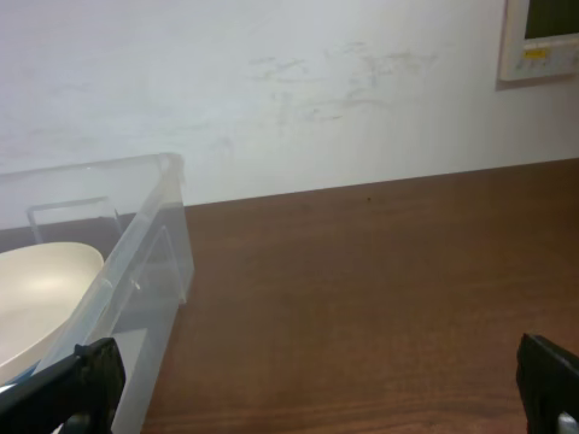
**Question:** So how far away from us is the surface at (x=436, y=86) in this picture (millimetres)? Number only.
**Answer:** 562

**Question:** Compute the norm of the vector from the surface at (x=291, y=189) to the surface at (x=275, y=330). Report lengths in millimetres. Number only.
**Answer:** 310

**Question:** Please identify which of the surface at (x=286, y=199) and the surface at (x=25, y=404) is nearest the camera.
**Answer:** surface at (x=25, y=404)

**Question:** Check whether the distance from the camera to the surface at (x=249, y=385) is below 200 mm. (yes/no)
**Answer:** no

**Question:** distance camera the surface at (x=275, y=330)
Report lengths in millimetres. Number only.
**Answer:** 366

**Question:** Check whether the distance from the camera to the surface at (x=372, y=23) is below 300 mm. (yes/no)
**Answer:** no

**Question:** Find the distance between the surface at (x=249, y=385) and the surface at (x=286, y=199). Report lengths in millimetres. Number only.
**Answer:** 346

